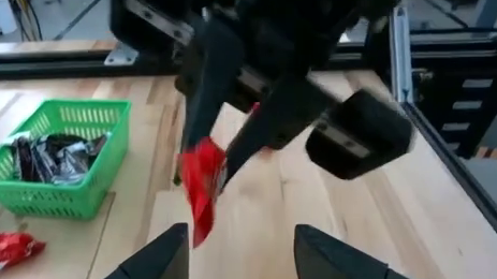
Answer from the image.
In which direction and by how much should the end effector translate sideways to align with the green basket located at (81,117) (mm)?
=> 170 mm to the left
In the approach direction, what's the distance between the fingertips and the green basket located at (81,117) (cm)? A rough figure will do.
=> ~32 cm
